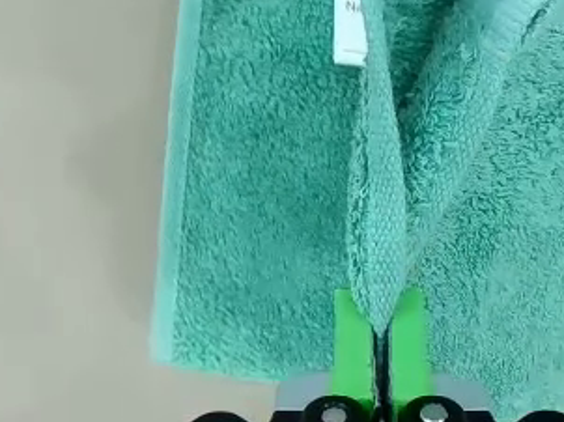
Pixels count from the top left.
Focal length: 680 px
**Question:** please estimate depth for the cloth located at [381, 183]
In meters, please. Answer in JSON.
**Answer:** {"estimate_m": 0.126}

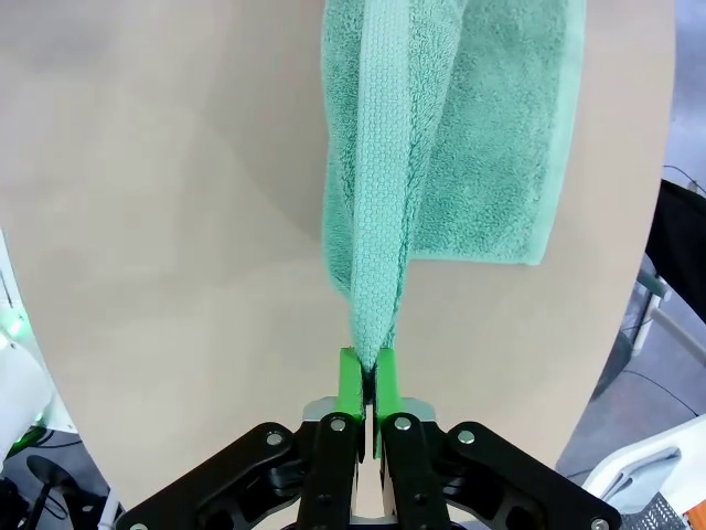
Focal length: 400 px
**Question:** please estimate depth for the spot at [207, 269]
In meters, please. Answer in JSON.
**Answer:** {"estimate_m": 0.284}

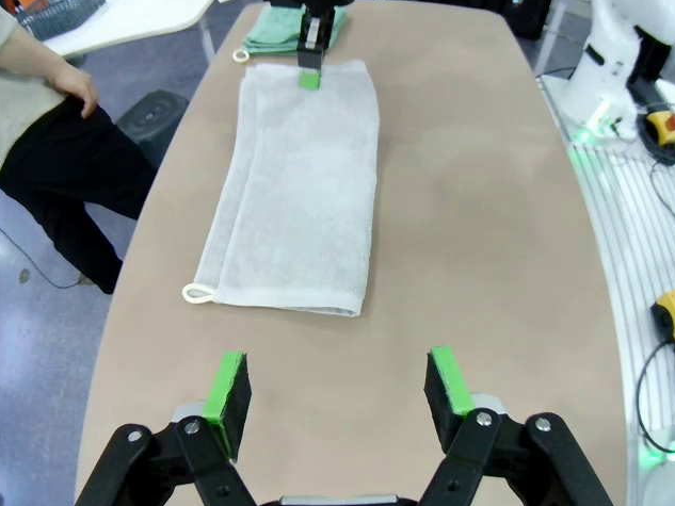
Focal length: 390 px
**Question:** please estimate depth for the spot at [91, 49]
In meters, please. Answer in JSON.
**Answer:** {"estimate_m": 0.754}

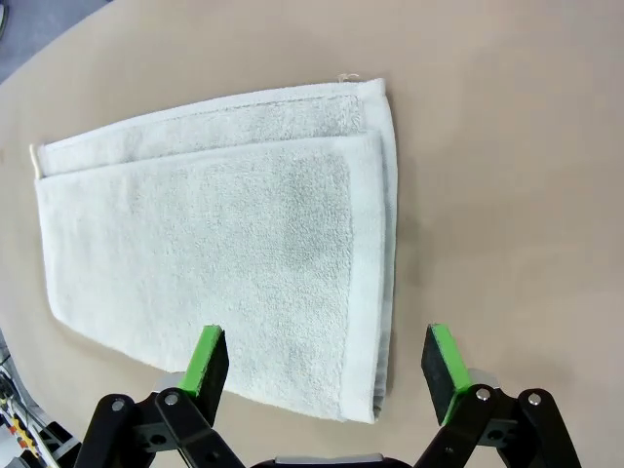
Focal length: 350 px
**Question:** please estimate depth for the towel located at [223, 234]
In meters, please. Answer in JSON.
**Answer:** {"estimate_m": 0.208}

